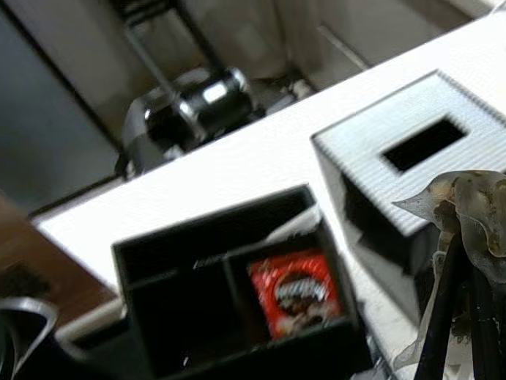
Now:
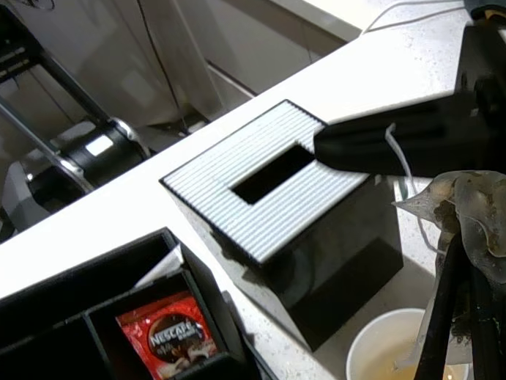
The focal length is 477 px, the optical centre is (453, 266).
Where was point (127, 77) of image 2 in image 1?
[243, 30]
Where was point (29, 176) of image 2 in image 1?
[147, 114]
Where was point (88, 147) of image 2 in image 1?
[205, 93]
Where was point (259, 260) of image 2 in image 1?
[400, 228]
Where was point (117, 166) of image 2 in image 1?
[227, 114]
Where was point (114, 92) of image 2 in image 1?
[230, 42]
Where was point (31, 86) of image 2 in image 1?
[161, 29]
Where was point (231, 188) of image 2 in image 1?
[382, 153]
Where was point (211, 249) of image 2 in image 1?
[337, 211]
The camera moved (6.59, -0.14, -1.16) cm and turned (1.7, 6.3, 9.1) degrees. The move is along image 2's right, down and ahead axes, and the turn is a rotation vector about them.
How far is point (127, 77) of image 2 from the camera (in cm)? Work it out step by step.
Same point in image 1: (243, 30)
Lens distortion: too large to triangulate
Estimated depth ≈ 148.2 cm
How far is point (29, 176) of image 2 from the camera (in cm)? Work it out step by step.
Same point in image 1: (147, 114)
Lens distortion: too large to triangulate
Estimated depth ≈ 128.3 cm
